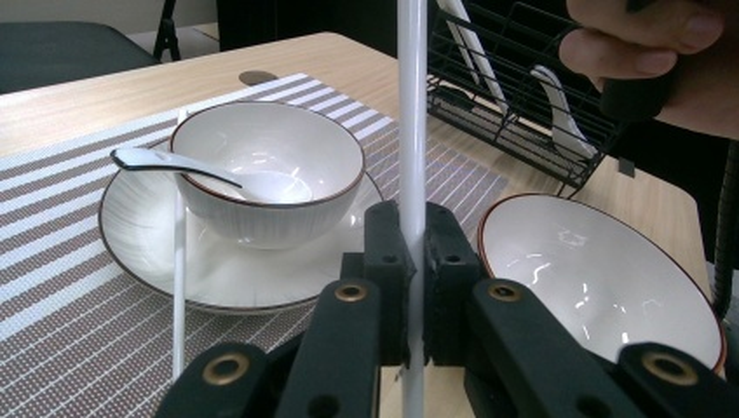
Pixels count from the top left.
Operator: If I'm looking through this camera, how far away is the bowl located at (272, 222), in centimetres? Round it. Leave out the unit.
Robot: 20
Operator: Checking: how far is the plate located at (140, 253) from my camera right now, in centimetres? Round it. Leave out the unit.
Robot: 22
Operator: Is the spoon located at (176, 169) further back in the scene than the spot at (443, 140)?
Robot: Nope.
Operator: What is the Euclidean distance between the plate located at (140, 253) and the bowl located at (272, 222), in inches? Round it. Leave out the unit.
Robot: 4
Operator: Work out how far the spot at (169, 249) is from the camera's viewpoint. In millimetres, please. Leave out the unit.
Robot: 241
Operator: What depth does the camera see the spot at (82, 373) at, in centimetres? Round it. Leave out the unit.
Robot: 18
